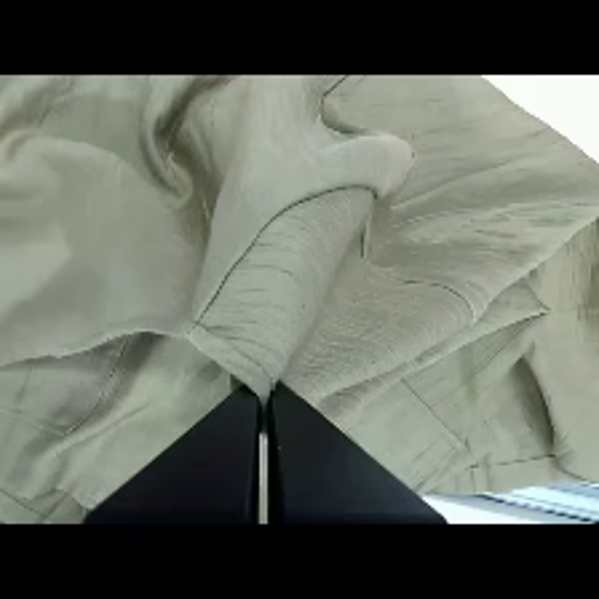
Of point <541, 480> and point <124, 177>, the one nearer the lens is point <124, 177>.
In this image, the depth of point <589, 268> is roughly 35 cm.
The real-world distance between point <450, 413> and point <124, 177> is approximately 24 cm.
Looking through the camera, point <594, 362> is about 36 cm away.
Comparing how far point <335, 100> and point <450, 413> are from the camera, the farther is point <450, 413>.
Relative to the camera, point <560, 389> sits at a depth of 36 cm.
